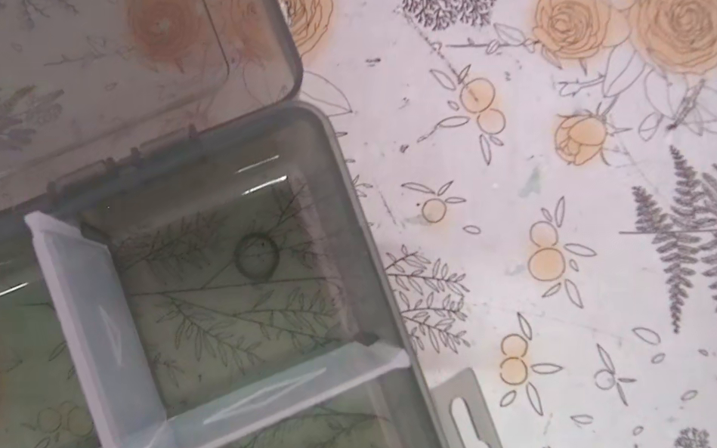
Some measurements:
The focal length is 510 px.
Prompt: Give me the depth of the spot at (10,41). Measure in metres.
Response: 0.163

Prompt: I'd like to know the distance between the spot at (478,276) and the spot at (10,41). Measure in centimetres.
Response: 17.8

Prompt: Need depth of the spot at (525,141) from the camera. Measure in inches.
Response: 7.5

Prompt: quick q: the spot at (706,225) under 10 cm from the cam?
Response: no

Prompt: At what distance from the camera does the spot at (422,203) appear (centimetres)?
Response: 18.2

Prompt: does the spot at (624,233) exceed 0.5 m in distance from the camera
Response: no

